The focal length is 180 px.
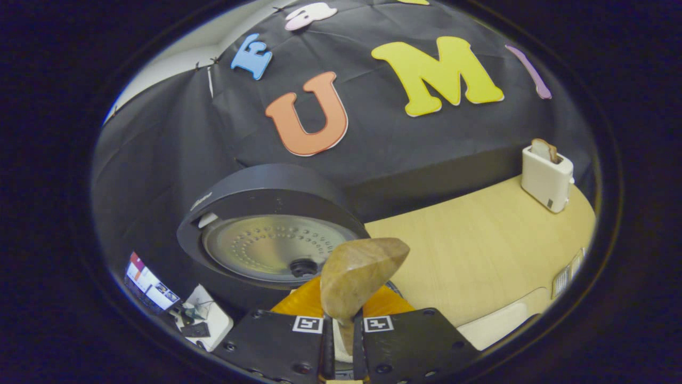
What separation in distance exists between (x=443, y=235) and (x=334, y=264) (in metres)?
0.507

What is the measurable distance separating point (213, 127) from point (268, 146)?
0.384 meters

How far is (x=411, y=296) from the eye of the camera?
34.1 centimetres

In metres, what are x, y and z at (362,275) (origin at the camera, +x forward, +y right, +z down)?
(0.069, 0.010, 0.032)

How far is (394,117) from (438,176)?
0.873 ft

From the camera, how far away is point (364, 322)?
64 mm

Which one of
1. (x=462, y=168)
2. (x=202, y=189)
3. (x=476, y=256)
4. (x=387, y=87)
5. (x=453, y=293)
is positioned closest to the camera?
(x=453, y=293)

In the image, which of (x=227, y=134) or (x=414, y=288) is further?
(x=227, y=134)

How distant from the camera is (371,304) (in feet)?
0.281

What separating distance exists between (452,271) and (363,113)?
0.581 m

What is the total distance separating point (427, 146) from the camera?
1.555 feet

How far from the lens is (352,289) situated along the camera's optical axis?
7.1 centimetres

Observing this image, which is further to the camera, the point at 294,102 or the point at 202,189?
the point at 202,189

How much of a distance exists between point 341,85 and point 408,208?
22.30 inches

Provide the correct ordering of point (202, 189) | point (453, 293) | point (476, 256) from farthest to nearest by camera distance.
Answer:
point (202, 189) → point (476, 256) → point (453, 293)

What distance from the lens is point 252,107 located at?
59.1 centimetres

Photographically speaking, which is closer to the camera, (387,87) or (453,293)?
(453,293)

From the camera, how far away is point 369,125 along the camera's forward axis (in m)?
0.504

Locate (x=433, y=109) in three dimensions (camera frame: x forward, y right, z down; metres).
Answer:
(0.393, 0.288, -0.338)

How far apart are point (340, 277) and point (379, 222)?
24.30 inches

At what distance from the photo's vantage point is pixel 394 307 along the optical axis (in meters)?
0.081

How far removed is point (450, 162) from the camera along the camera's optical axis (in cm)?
47.2

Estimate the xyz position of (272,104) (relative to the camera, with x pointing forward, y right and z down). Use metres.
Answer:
(0.558, -0.265, -0.474)
